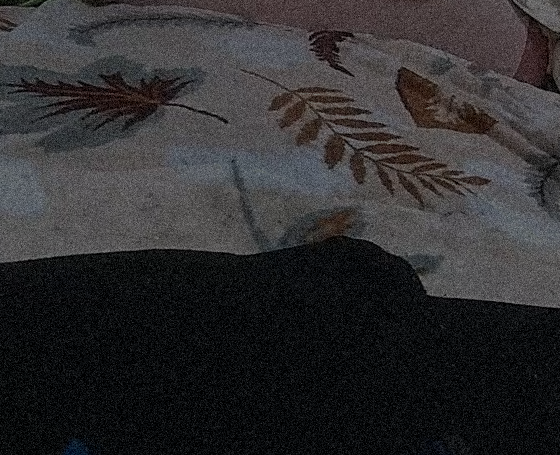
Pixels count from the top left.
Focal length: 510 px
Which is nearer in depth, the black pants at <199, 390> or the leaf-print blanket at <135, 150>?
The black pants
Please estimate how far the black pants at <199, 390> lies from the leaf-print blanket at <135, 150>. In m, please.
~0.152 metres
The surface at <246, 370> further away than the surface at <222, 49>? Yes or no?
No
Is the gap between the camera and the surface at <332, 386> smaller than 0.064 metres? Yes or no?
No
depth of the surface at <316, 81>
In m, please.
~0.408 metres
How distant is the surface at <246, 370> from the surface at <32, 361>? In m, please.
~0.058 metres
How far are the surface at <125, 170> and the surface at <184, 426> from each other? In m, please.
~0.141 metres
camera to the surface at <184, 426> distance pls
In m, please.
~0.117 metres
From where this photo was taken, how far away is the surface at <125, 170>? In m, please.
~0.227 metres
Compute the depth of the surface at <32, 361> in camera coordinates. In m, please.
~0.120 metres
